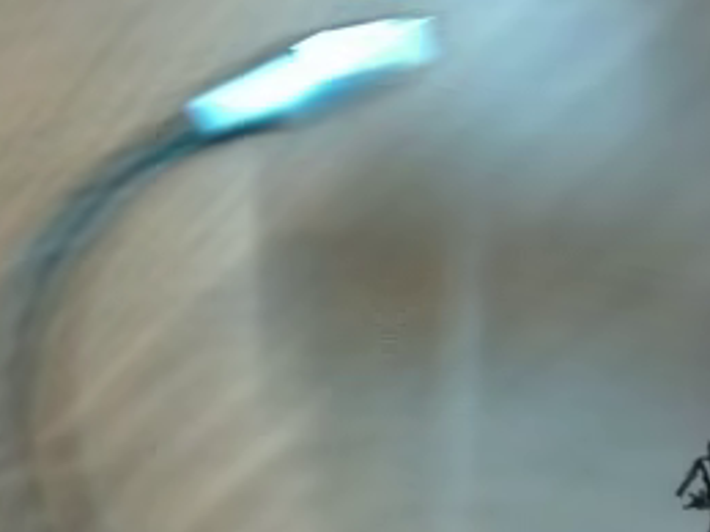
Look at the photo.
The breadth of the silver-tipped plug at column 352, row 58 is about 1.2 centimeters.
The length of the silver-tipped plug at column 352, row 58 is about 4.7 centimeters.
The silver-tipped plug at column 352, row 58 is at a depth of 14.8 centimeters.
